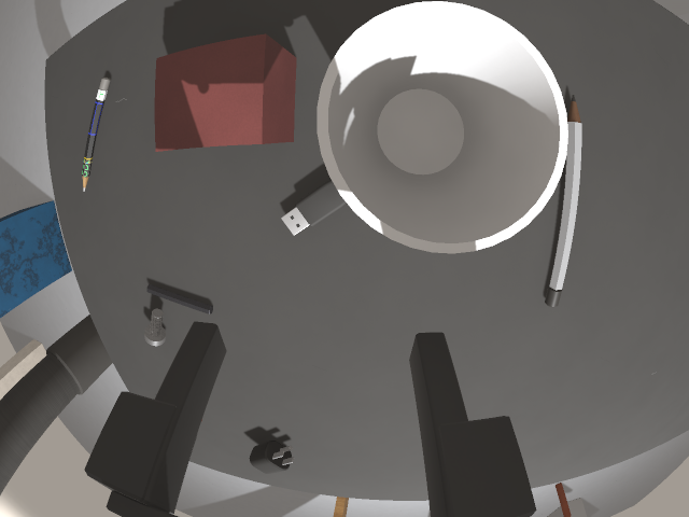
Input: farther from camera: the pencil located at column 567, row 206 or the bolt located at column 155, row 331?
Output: It would be the bolt.
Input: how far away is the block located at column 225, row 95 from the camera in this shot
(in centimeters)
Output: Somewhere near 10.1 centimeters.
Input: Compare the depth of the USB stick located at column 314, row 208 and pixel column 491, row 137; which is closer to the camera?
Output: Looks like pixel column 491, row 137.
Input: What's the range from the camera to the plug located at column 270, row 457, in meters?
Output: About 0.236 meters from the camera.
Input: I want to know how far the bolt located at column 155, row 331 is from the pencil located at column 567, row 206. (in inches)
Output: The distance is about 11.7 inches.
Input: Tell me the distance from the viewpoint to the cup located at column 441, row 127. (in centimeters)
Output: Close to 13.0 centimeters.
